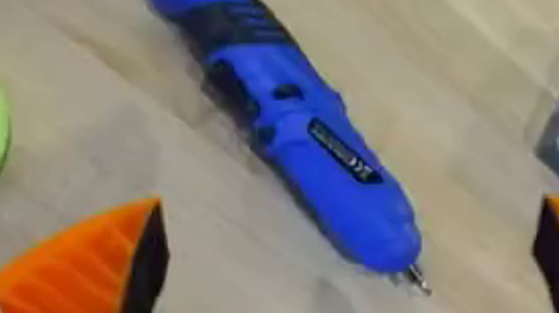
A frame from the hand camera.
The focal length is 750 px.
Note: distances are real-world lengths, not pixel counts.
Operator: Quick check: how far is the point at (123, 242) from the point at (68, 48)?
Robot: ~254 mm
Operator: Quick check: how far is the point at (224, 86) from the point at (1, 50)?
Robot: ~110 mm
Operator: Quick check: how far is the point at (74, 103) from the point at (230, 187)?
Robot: ~91 mm
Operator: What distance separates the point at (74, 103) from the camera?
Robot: ~389 mm
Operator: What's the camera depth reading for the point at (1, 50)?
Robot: ~380 mm
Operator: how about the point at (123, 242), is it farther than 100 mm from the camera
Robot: Yes
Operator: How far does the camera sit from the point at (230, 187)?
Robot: ~412 mm
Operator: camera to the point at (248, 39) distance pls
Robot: ~395 mm
